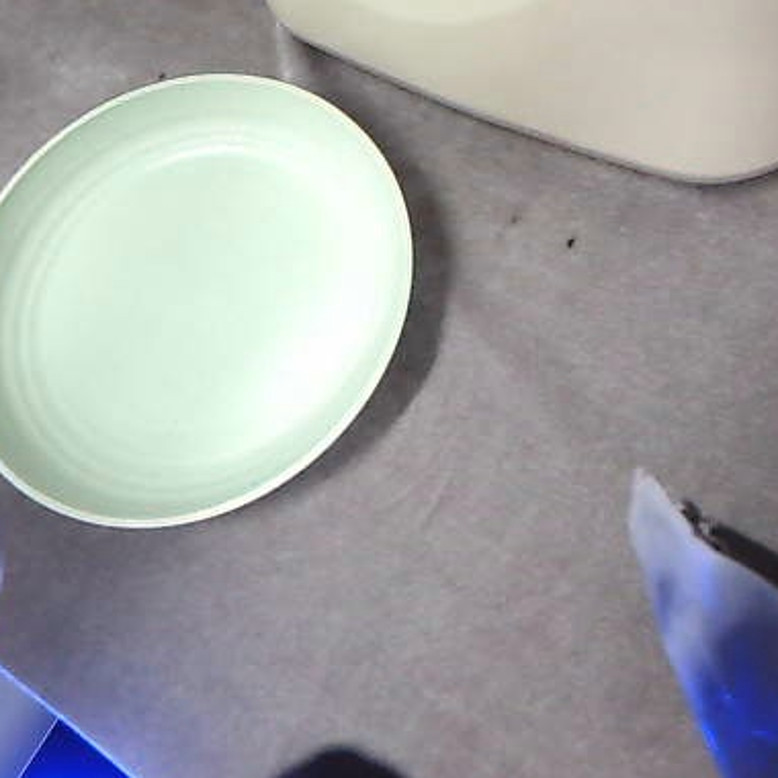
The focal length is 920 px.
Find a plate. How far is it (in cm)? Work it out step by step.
Position in the image: (181, 297)
Endpoints: (5, 477), (357, 125)
Span in pixels = sqrt((357 - 5)**2 + (477 - 125)**2) = 498 px
Real span ~ 19.7 cm
Distance = focal length * real span / span in pixels = 920 * 19.7 / 498 = 36.4 cm
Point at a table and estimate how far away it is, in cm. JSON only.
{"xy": [574, 398], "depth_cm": 34.2}
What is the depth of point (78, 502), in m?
0.350
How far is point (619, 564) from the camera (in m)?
0.318
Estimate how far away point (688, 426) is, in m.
0.328
